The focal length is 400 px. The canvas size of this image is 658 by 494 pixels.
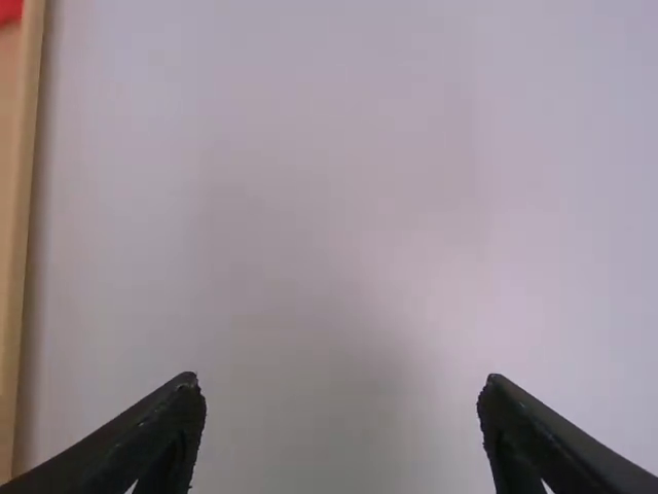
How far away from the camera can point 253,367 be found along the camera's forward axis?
147 millimetres

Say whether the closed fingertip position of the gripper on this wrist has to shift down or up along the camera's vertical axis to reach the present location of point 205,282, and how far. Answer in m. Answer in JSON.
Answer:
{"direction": "up", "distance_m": 0.023}

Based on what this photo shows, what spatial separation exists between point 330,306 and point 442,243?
0.160 feet

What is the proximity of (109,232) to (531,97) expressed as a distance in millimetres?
175

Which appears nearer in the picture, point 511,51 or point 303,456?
point 303,456

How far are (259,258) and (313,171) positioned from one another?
0.130ft

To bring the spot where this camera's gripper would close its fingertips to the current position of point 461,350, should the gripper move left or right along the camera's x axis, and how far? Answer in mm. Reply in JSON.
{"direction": "right", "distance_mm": 45}

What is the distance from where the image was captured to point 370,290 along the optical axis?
0.493 ft

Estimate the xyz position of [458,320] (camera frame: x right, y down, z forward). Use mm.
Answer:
(45, 26, 149)

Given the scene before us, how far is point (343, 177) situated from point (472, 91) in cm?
6.3

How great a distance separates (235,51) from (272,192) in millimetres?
62

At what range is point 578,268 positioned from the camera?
15.1 centimetres

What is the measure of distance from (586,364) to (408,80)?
128mm

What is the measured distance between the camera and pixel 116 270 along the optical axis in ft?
0.498

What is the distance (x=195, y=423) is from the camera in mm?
91

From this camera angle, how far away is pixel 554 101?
160mm

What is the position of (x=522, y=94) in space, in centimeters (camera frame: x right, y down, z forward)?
(7.5, -6.3, 16.1)

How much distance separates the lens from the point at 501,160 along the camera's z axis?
0.516ft

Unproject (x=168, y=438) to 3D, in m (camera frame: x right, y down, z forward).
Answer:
(-0.033, 0.036, 0.076)

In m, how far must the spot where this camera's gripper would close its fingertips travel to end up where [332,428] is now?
0.057

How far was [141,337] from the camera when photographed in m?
0.148

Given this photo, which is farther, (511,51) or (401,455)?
(511,51)

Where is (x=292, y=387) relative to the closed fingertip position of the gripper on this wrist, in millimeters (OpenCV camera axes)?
(-17, 15, 51)

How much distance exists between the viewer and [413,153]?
0.158 meters
